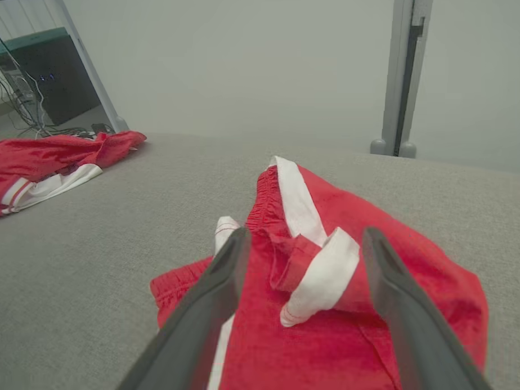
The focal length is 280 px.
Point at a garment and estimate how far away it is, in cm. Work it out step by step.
Pixel: (27, 169)
Edges: (35, 140), (58, 194)
Apparent span = sqrt((58 - 35)^2 + (194 - 140)^2) = 59 px
Real span ≈ 8.3 cm
Distance = focal length * real span / apparent span = 280 * 8.3 / 59 = 39.4 cm
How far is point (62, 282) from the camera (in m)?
0.261
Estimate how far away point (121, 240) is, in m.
0.294
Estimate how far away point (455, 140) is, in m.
0.643
